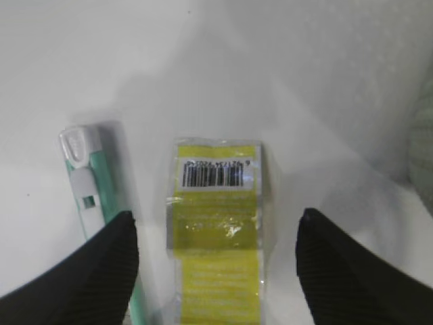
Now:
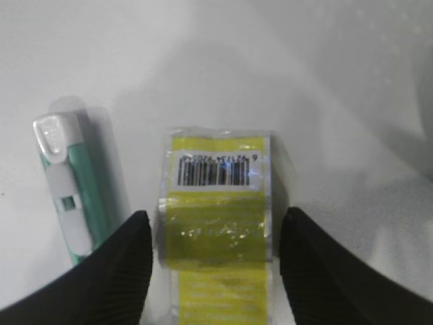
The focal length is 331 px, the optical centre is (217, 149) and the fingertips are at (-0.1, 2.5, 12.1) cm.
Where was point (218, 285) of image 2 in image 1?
[217, 273]
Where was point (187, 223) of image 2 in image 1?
[191, 218]
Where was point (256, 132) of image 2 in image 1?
[249, 141]
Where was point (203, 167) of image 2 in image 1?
[204, 171]
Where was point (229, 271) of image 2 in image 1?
[225, 260]
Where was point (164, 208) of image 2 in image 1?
[170, 206]
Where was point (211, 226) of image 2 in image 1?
[210, 220]
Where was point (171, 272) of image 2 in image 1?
[176, 262]
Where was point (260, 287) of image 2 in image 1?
[252, 274]
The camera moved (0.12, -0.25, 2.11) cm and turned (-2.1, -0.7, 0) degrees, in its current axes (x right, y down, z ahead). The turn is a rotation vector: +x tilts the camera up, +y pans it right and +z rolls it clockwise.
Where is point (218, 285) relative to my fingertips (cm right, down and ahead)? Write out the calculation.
Same point in image 1: (217, 273)
Lens distortion: small
With the camera's turn undone = (217, 273) rotated by (2.1, 0.7, 0) degrees = (221, 259)
Parallax in y = 259 - 285 = -26 px
Pixels from centre = 259 - 149 = 110 px
Depth = (focal length * move down - pixels from centre * move ahead) / parallax = (331 * (-0.25) - 110 * 2.11) / (-26) = (-82.75 - 232.1) / (-26) = -314.85 / (-26) = 12.1 cm
Right of the camera = (x - centre x) * depth / focal length = (218 - 217) * 12.1 / 331 = 0.0 cm
Down from the camera = (y - centre y) * depth / focal length = (285 - 149) * 12.1 / 331 = 5.0 cm
Offset = (right, down, depth) - fingertips = (0.0, 5.0, 12.1) - (-0.1, 2.5, 12.1) = (0.1, 2.5, 0.0) cm
Would the fingertips close on that exact spot? no
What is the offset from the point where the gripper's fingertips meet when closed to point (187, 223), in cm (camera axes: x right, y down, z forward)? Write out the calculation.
Same point in image 1: (191, 218)
Lens distortion: small
With the camera's turn undone = (191, 218) rotated by (2.1, 0.7, 0) degrees = (195, 205)
Parallax in y = 205 - 223 = -18 px
Pixels from centre = 205 - 149 = 56 px
Depth = (focal length * move down - pixels from centre * move ahead) / parallax = (331 * (-0.25) - 56 * 2.11) / (-18) = (-82.75 - 118.16) / (-18) = -200.91 / (-18) = 11.2 cm
Right of the camera = (x - centre x) * depth / focal length = (187 - 217) * 11.2 / 331 = -1.0 cm
Down from the camera = (y - centre y) * depth / focal length = (223 - 149) * 11.2 / 331 = 2.5 cm
Offset = (right, down, depth) - fingertips = (-1.0, 2.5, 11.2) - (-0.1, 2.5, 12.1) = (-0.9, 0.0, -0.9) cm
Would the fingertips close on that exact spot? yes
